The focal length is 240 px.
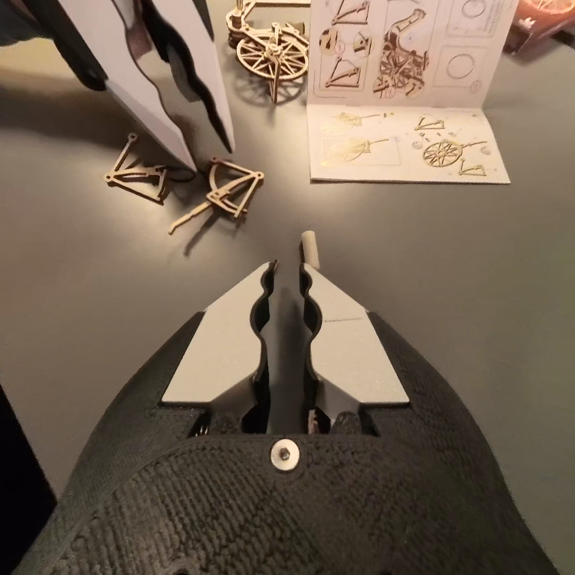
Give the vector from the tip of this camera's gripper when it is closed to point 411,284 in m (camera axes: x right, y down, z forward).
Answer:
(0.086, 0.012, 0.012)

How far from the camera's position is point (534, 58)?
253 millimetres

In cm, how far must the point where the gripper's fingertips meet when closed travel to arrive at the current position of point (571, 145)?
28.1

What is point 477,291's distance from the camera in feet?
0.540

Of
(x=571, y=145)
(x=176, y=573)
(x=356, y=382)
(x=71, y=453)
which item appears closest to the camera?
(x=176, y=573)

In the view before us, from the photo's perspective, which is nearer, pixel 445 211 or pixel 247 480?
pixel 247 480

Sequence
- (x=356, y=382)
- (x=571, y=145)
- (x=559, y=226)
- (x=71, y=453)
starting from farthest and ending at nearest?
(x=571, y=145), (x=559, y=226), (x=71, y=453), (x=356, y=382)

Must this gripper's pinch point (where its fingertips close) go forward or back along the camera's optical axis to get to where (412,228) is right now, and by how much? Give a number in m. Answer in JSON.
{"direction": "forward", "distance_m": 0.027}

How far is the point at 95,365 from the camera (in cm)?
14.3

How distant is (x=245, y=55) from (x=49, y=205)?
0.205 metres

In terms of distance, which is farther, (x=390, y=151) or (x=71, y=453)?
(x=390, y=151)

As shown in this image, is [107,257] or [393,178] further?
[393,178]

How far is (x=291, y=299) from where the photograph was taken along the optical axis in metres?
0.160

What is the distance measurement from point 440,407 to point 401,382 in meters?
0.010

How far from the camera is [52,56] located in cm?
23.4

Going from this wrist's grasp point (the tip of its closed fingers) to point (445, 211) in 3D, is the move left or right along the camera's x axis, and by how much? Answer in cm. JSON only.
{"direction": "right", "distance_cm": 12.2}

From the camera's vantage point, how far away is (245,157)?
19.9 cm

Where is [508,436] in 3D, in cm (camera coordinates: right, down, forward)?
(12.5, 8.4, 13.6)

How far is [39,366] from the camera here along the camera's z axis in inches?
5.60

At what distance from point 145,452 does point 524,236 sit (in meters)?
0.255

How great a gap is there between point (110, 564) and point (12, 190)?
0.848ft

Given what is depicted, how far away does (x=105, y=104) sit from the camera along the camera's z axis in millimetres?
214

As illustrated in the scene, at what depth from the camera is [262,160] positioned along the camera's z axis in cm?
19.8

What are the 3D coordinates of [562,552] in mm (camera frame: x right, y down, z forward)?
(137, 132, 120)

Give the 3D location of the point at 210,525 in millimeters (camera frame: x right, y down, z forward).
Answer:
(-13, 41, 41)

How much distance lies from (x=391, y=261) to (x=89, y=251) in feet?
0.692

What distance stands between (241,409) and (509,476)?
0.159 meters
